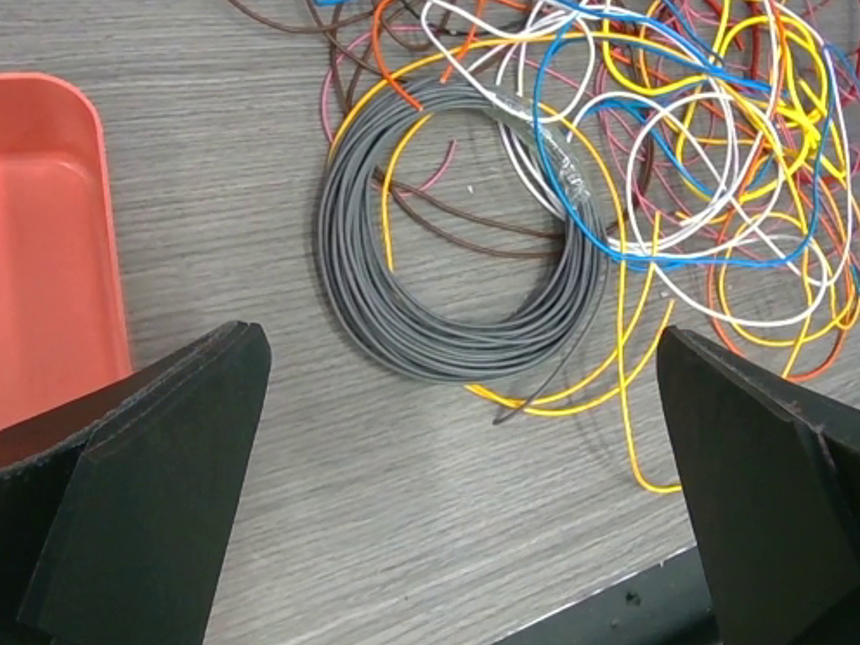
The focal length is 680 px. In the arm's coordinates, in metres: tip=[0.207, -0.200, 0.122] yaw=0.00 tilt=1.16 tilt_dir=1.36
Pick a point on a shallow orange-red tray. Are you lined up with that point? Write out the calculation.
Shallow orange-red tray: at (7, 241)
Spot straight below the gripper: (334, 377)
Offset right in the picture: about -0.103 m
Offset up in the picture: about 0.038 m
Picture right, in the arm's axes = (cos(yaw), sin(yaw)) = (cos(0.00), sin(0.00)) = (1.000, 0.000)
Picture up, in the arm's axes = (-sin(yaw), cos(yaw)) = (0.000, 1.000)
Move = offset right * picture right + offset up * picture up = -0.103 * (1.000, 0.000) + 0.038 * (0.000, 1.000) = (-0.103, 0.038) m
Target = tip + move = (0.207, -0.200) + (-0.103, 0.038) = (0.104, -0.162) m
Length of the move = sqrt((-0.103)^2 + 0.038^2) = 0.110 m
Lined up (within 0.02 m)? 0.110 >= 0.02, so no
